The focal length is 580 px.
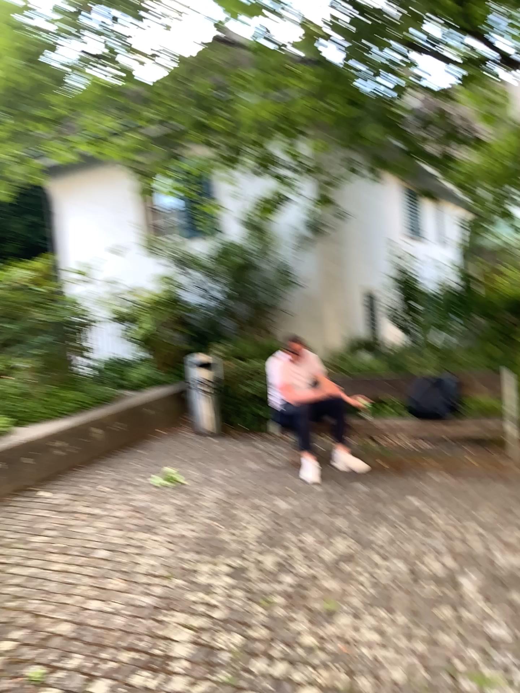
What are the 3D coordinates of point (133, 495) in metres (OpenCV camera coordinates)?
(-0.90, 1.11, 4.09)

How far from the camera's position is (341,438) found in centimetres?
484

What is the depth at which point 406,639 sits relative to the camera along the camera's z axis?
86.1 inches

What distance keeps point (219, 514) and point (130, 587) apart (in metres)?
0.93

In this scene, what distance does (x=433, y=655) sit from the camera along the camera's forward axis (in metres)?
2.08

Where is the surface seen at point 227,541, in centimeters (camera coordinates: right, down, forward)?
(-17, 113, 321)

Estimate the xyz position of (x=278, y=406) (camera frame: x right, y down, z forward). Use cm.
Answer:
(17, 55, 473)

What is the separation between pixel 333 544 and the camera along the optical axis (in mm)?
3062

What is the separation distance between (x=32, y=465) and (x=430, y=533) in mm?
3244

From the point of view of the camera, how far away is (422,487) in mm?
3787

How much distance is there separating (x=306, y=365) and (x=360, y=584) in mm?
2400

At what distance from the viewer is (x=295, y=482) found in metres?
4.13

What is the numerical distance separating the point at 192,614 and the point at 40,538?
1402 millimetres

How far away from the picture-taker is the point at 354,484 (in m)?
3.95

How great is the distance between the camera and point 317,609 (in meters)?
2.44

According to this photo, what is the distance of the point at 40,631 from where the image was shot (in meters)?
2.46
